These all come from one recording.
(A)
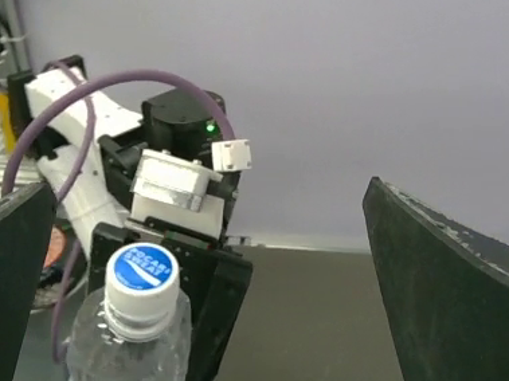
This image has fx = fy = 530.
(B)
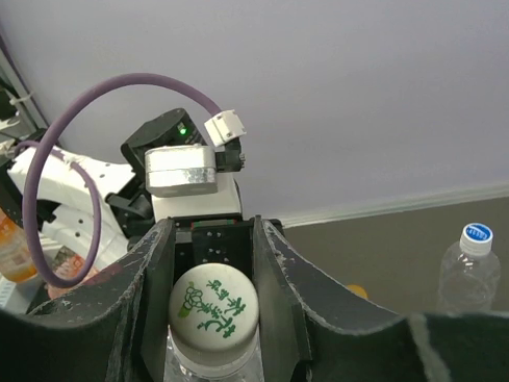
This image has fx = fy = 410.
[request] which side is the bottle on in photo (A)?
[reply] left
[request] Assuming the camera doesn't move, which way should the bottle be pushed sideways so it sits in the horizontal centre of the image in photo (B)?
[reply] left
